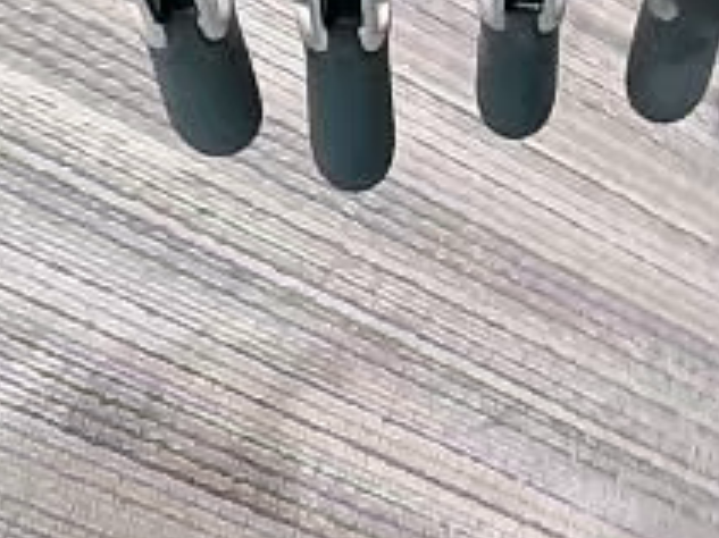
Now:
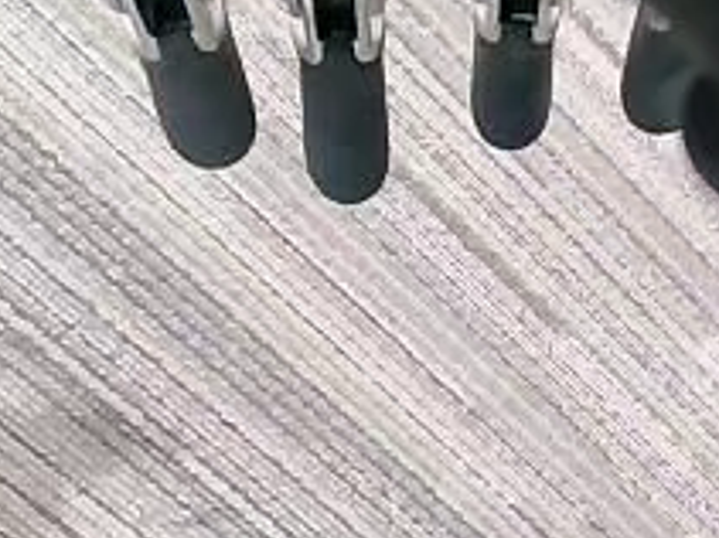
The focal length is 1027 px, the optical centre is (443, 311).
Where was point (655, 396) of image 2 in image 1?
out of view
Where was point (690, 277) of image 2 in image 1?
out of view
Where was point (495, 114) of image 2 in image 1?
on the gripper
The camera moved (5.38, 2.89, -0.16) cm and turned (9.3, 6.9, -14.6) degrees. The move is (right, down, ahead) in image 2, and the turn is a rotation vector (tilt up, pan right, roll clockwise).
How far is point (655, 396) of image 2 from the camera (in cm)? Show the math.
In image 1: out of view, so can't triangulate
Depth ~ 55.4 cm
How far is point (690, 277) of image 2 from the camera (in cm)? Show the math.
In image 1: out of view, so can't triangulate
Depth ~ 57.9 cm
